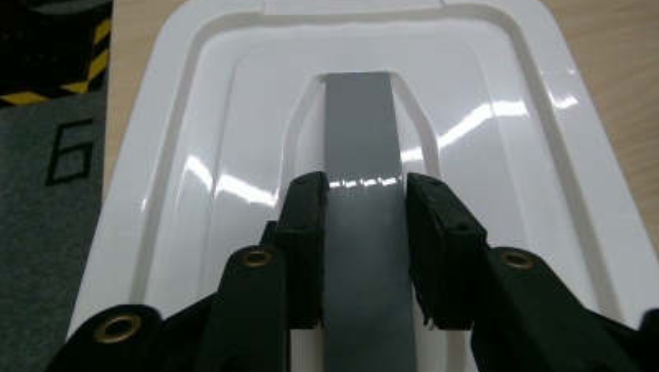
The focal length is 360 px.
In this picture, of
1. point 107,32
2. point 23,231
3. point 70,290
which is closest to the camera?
point 70,290

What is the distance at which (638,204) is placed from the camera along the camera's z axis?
196 mm

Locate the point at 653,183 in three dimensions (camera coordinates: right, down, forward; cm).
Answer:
(18.8, -0.1, 20.3)

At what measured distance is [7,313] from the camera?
0.842 meters

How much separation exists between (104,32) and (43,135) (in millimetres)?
442

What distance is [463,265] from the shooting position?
0.074 m

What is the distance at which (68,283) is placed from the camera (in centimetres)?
86.8

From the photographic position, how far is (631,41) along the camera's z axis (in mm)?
260

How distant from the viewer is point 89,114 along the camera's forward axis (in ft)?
3.666

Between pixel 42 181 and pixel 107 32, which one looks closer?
pixel 42 181

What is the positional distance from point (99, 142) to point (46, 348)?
0.558m

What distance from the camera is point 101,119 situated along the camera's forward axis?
3.624 ft

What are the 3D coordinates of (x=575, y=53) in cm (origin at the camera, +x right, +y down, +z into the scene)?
(18.0, -9.7, 25.6)

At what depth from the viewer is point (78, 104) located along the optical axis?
1.139 m

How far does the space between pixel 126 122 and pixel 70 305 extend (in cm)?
83.6

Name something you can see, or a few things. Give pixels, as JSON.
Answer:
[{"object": "grey handle strip", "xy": [364, 178]}]

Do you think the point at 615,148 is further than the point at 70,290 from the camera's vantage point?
No

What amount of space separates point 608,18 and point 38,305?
114.7cm
